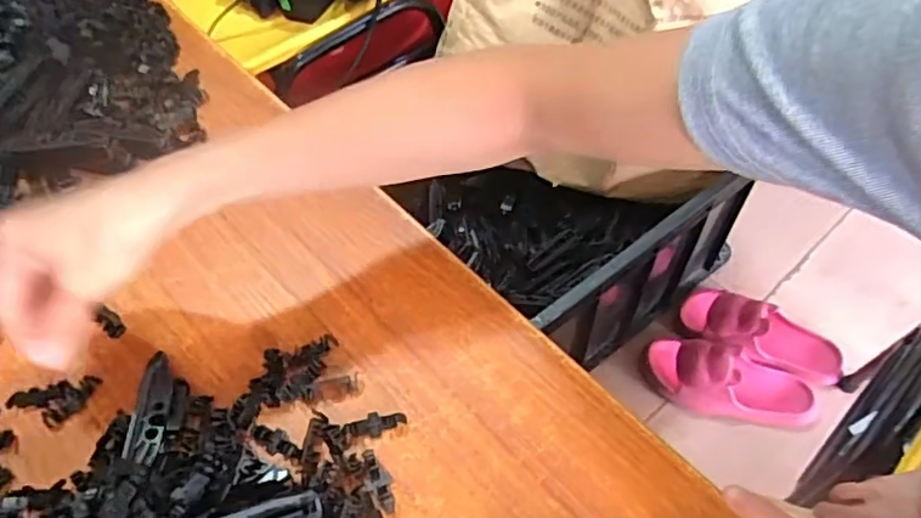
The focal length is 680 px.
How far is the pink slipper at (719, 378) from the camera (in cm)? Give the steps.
Edge pixels: (644, 369), (816, 396)
Real size across the line of sight ≈ 24.8 cm
Size in the image = √((816 − 644)² + (396 − 369)²) = 174 px
Distance from the camera = focal length × real size ÷ size in the image = 680 × 24.8 ÷ 174 = 96.9 cm
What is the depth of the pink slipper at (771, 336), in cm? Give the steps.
Edge pixels: (684, 301), (842, 371)
Real size across the line of sight ≈ 25.3 cm
Size in the image = √((842 − 684)² + (371 − 301)²) = 173 px
Distance from the camera = focal length × real size ÷ size in the image = 680 × 25.3 ÷ 173 = 99.4 cm
